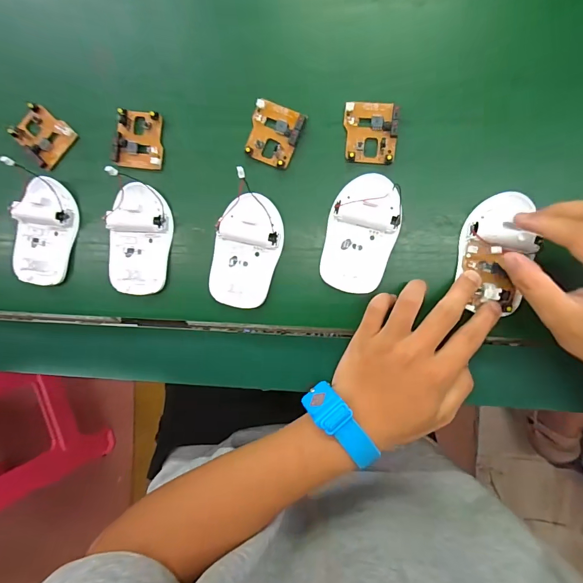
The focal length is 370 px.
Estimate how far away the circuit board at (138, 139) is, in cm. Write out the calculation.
Edge pixels: (138, 111), (138, 169)
Physical size ≈ 5.3 cm
Apparent size = 169 − 111 = 58 px
Distance from the camera = focal length × physical size ÷ apparent size = 370 × 5.3 ÷ 58 = 33.8 cm
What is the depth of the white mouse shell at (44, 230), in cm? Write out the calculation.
Edge pixels: (43, 175), (43, 286)
Physical size ≈ 10.3 cm
Apparent size = 286 − 175 = 111 px
Distance from the camera = focal length × physical size ÷ apparent size = 370 × 10.3 ÷ 111 = 34.3 cm
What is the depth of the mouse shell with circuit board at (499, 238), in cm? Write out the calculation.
Edge pixels: (518, 192), (501, 316)
Physical size ≈ 10.0 cm
Apparent size = √((518 − 501)² + (316 − 192)²) = 125 px
Distance from the camera = focal length × physical size ÷ apparent size = 370 × 10.0 ÷ 125 = 29.6 cm
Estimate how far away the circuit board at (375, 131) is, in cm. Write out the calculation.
Edge pixels: (370, 102), (370, 164)
Physical size ≈ 5.2 cm
Apparent size = 164 − 102 = 62 px
Distance from the camera = focal length × physical size ÷ apparent size = 370 × 5.2 ÷ 62 = 31.0 cm
